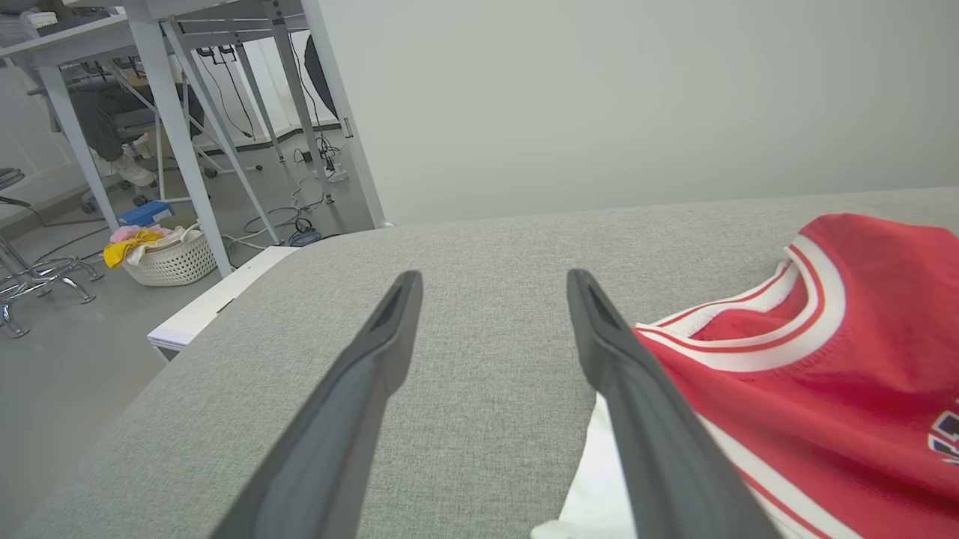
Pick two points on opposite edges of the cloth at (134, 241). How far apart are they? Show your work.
True span ≈ 16.3 cm
Opposite edges: (105, 261), (151, 231)
Span in the image = √((151 − 105)² + (261 − 231)²) = 55 px
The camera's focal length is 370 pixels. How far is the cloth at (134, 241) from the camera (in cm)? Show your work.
Depth = focal length × true span / span in the image = 370 × 16.3 / 55 = 109.7 cm
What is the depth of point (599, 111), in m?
0.584
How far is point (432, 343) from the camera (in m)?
0.269
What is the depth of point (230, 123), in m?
2.510
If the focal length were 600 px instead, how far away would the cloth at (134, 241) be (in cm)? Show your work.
Depth = focal length × true span / span in the image = 600 × 16.3 / 55 = 177.8 cm
